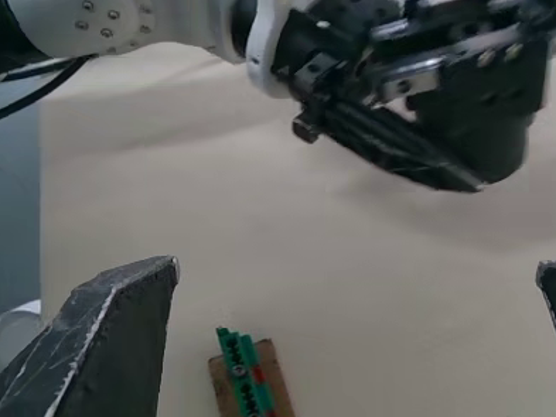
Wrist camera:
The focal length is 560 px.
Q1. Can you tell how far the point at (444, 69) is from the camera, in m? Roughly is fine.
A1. 0.20 m

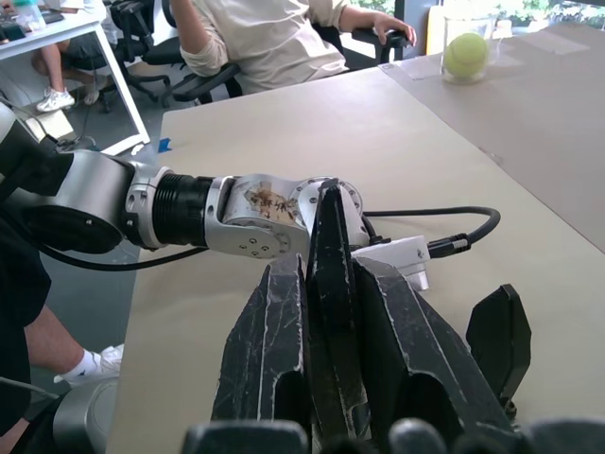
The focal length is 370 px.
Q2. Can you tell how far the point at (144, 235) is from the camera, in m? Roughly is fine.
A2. 0.28 m

